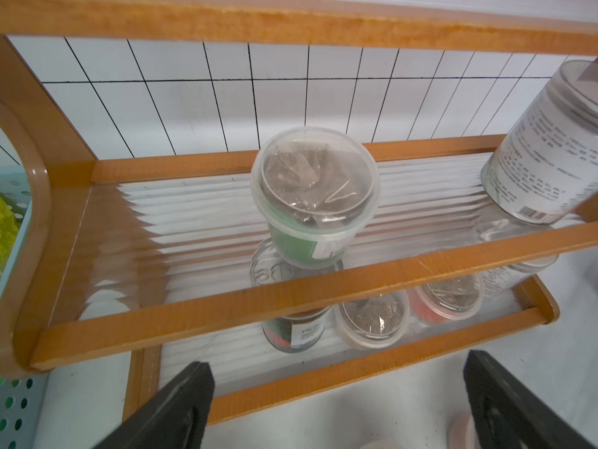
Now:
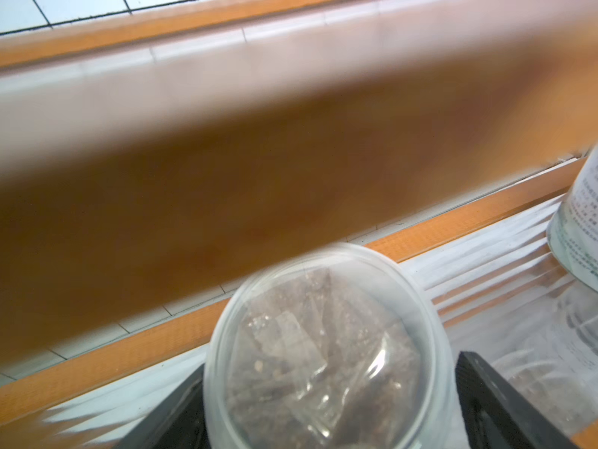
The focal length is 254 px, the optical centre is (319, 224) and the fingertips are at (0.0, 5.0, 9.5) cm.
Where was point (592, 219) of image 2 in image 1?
[505, 156]
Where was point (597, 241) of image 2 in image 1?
[503, 169]
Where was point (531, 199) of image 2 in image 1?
[478, 147]
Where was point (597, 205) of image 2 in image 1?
[510, 147]
